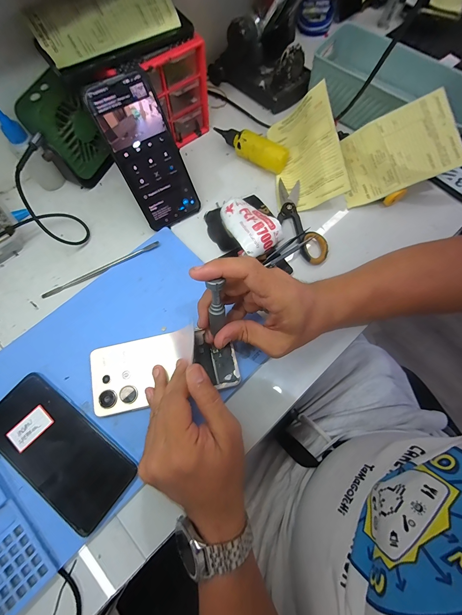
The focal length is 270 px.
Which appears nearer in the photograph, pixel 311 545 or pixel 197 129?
pixel 311 545

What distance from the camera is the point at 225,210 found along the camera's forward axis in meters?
0.362

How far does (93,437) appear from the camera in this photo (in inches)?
11.21

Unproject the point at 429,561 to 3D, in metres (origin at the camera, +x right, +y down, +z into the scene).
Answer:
(0.139, 0.178, 0.191)

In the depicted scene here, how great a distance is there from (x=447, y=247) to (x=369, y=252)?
92 millimetres

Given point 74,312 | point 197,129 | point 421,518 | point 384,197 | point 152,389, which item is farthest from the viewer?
point 197,129

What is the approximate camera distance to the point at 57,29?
290 millimetres

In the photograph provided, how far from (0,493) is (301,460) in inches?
14.52

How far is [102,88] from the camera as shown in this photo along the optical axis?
0.297 metres

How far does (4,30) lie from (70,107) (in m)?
0.081

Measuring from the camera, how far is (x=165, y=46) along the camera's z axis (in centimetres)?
32.2

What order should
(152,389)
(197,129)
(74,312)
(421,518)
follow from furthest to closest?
(197,129) > (74,312) > (152,389) > (421,518)

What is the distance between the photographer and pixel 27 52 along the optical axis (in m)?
0.308

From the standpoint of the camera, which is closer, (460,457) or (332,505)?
(460,457)

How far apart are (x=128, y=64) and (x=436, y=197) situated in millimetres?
456

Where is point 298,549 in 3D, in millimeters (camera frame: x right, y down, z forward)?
(84, 300, 338)

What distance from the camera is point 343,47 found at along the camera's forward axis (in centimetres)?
45.5

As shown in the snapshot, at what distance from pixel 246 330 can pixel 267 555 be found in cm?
33.1

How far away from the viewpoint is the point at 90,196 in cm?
39.9

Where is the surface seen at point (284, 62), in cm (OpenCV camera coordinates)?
(8.3, -38.1, 42.4)

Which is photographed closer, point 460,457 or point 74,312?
point 460,457

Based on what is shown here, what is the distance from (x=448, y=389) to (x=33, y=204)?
4.813ft

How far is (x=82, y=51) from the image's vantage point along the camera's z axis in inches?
11.74
